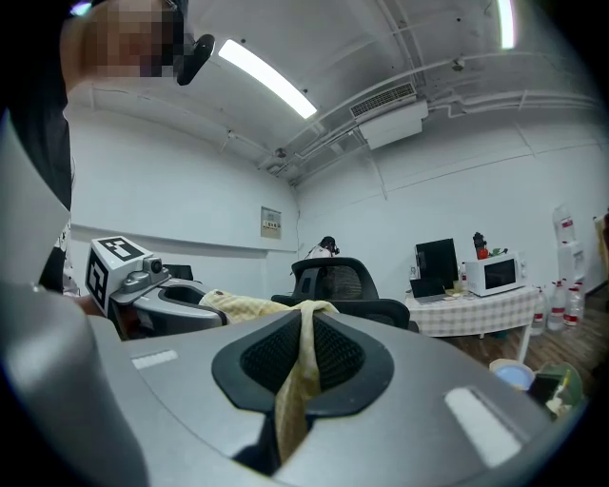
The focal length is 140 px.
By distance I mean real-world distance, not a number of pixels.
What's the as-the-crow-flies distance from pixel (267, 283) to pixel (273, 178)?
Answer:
roughly 210.6 cm
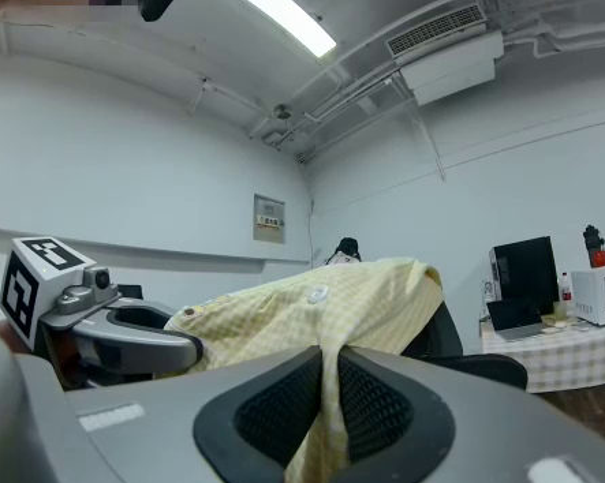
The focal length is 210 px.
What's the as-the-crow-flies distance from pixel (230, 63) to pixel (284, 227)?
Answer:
roughly 196.1 cm
